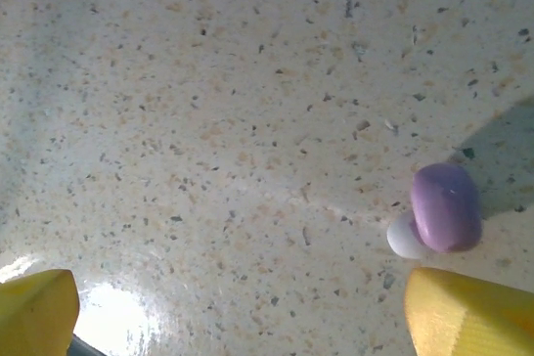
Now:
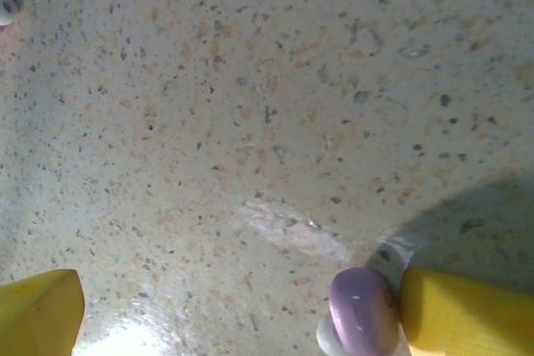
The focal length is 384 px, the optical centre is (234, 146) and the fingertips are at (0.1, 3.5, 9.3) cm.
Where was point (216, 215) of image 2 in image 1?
[274, 124]
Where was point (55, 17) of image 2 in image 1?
out of view
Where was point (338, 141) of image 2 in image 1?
[431, 32]
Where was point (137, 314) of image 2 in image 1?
[167, 240]
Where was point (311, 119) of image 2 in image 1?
[401, 10]
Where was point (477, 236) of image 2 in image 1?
out of view
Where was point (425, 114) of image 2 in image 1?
out of view
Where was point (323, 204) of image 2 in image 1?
[403, 103]
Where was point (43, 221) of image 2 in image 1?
[60, 148]
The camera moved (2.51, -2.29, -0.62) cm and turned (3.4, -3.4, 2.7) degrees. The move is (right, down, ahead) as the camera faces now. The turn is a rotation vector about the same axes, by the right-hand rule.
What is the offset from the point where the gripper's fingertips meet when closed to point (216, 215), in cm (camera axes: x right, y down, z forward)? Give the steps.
Match in image 1: (274, 124)
Lens distortion: small
With the camera's turn undone = (274, 124) rotated by (-3.4, 3.4, -2.7) degrees = (297, 144)
Parallax in x = 297 − 216 = 81 px
Pixels from centre = 297 − 234 = 63 px
Depth = (focal length × move right − pixels from centre × move ahead) / parallax = (384 × 2.51 − 63 × (-0.62)) / 81 = (963.84 − (-39.06)) / 81 = 1002.9 / 81 = 12.4 cm
Right of the camera = (x − centre x) × depth / focal length = (216 − 234) × 12.4 / 384 = -0.6 cm
Down from the camera = (y − centre y) × depth / focal length = (215 − 146) × 12.4 / 384 = 2.2 cm
Offset = (right, down, depth) − fingertips = (-0.6, 2.2, 12.4) − (0.1, 3.5, 9.3) = (-0.7, -1.3, 3.1) cm
Is that point where the fingertips would close? no
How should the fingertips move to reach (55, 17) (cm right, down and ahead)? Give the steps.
Match in image 1: out of view, so can't triangulate
Depth by eye ≈ 15.3 cm
Right of the camera = (x − centre x) × depth / focal length = (55 − 234) × 15.3 / 384 = -7.1 cm
Down from the camera = (y − centre y) × depth / focal length = (17 − 146) × 15.3 / 384 = -5.1 cm
Offset = (right, down, depth) − fingertips = (-7.1, -5.1, 15.3) − (0.1, 3.5, 9.3) = (-7.2, -8.6, 6.0) cm
Is that point where the fingertips would close? no
